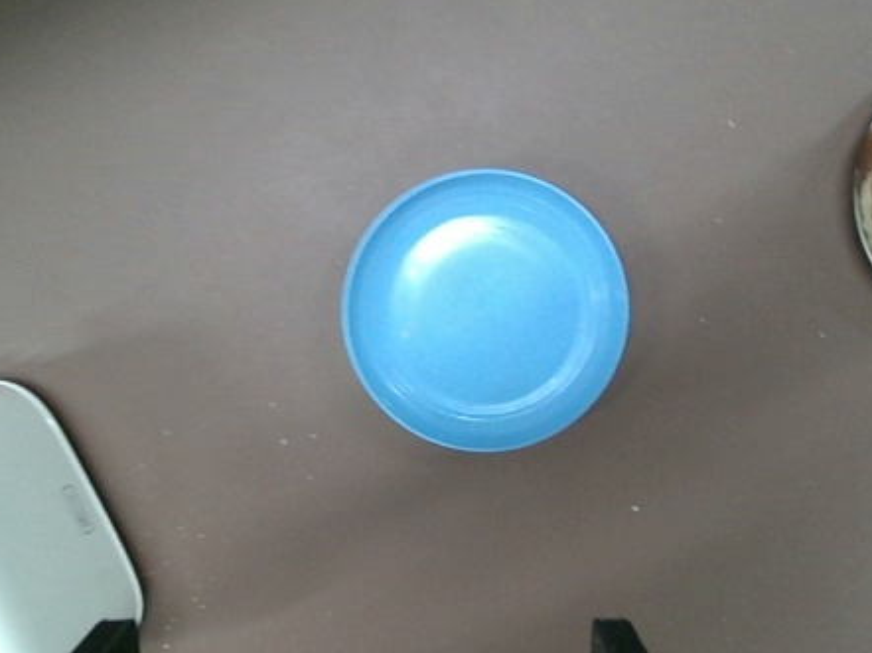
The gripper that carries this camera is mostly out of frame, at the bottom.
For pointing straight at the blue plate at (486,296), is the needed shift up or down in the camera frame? up
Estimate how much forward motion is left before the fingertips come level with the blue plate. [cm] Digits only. 38.9
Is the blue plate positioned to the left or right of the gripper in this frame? right
